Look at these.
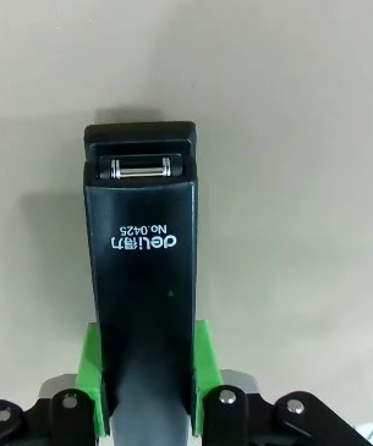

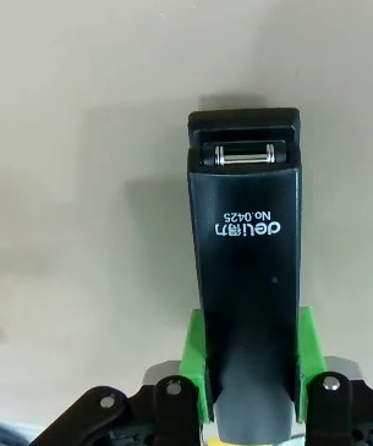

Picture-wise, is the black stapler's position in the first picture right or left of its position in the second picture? left
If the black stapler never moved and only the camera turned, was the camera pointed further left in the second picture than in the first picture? yes
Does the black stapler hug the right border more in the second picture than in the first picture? yes
